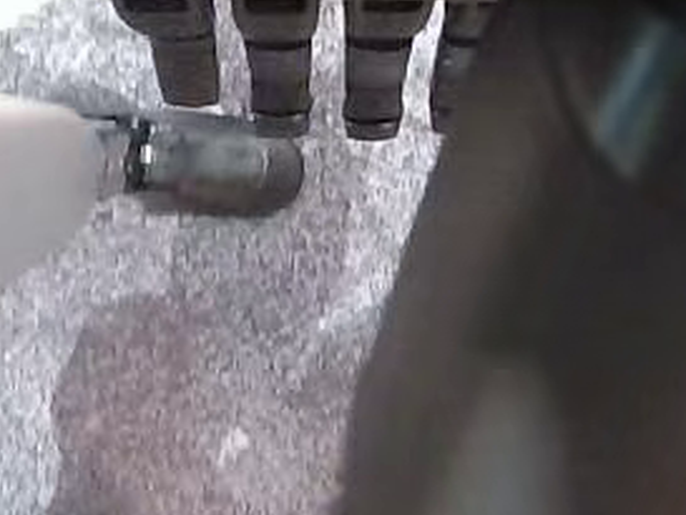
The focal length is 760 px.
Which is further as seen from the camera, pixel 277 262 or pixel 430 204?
pixel 277 262

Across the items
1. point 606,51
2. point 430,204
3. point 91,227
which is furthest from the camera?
point 91,227

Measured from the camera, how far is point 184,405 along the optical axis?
561 millimetres

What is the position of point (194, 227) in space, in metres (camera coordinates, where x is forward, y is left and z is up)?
(0.550, 0.109, 0.022)

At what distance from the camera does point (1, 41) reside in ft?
1.69

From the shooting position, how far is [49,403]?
1.798 ft

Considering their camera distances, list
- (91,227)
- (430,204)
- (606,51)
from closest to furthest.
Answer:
(606,51), (430,204), (91,227)

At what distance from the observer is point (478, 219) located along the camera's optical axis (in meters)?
0.07

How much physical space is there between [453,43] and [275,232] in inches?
16.77

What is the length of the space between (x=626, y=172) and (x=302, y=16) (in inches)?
4.03

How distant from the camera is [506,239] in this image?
0.07 m

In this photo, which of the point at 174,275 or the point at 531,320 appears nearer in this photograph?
the point at 531,320

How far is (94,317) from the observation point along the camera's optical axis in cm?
54.6

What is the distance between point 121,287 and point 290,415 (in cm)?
15.5

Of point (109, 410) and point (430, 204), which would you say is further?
point (109, 410)

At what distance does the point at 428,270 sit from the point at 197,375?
0.51 metres

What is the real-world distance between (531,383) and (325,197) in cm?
49.6

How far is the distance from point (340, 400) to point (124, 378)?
15.8 centimetres

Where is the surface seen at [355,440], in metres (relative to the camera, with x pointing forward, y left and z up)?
(0.093, -0.001, -0.022)

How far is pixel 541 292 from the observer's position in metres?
0.06

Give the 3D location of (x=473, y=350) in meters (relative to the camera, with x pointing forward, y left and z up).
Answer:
(0.071, -0.012, -0.008)

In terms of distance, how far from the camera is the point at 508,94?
6.4 cm

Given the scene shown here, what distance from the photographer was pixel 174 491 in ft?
1.86
